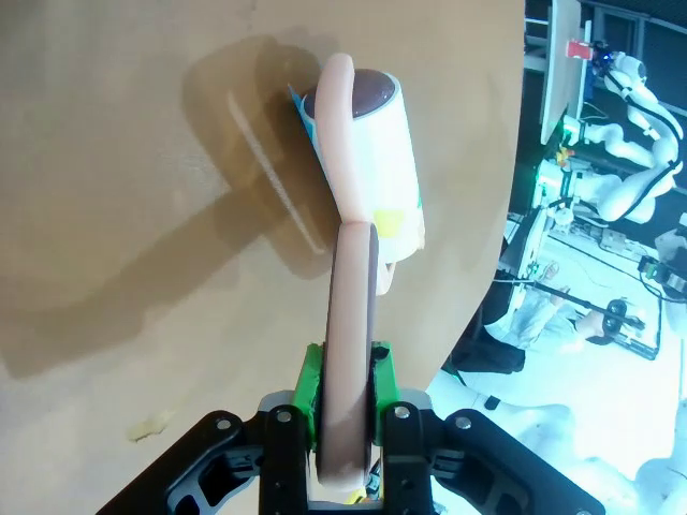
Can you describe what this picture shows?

A gripper with green-tipped fingers holds a long pink object over a tan surface, next to a white cylindrical item with a dark brown end, with white robot arms and a person in the lab behind.

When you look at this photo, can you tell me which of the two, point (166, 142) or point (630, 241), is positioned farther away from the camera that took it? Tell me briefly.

It would be point (630, 241).

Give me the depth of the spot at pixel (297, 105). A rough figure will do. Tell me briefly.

The spot at pixel (297, 105) sits about 16 cm away.

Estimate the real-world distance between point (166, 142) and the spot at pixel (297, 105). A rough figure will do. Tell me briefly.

My estimate is 6 cm.

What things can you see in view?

I can see a long pink object, a white cylindrical item with a dark end, a tan tabletop, a small pale scrap, white robot arms and a person wearing headphones.

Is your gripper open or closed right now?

Closed around a pink object

